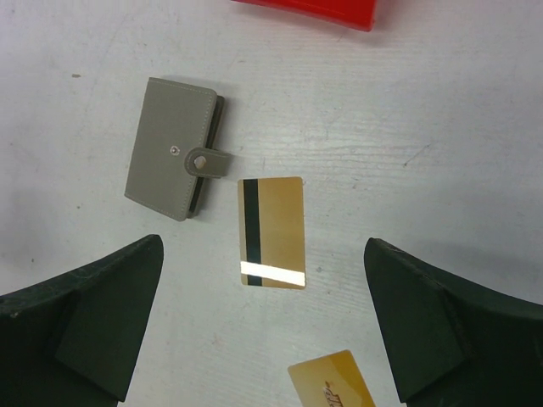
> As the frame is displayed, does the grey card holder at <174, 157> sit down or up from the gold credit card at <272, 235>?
up
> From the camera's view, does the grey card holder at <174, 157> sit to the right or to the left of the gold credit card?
left
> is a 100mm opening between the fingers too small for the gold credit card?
No.
